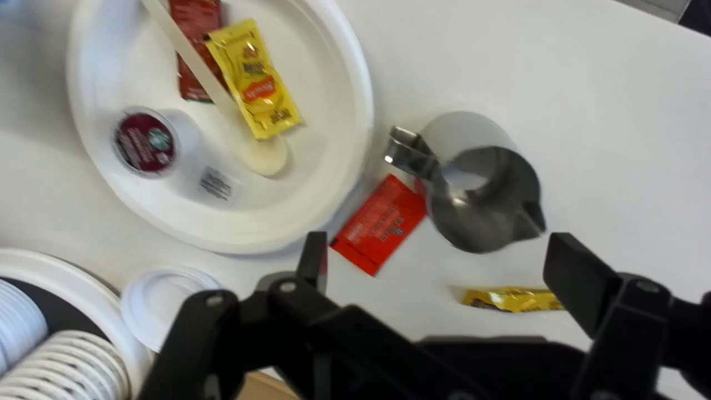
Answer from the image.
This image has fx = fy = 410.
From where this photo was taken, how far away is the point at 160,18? The camera is 0.284 m from the point at 160,18.
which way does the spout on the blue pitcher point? pitcher's silver, not blue; spout points lower right
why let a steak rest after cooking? So it holds on to more of its juices when you cut it.
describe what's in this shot A black gripper over a white table with a metal pitcher, red and yellow packets, and a white plate holding a spoon, packets and a coffee pod.
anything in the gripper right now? no, looks empty
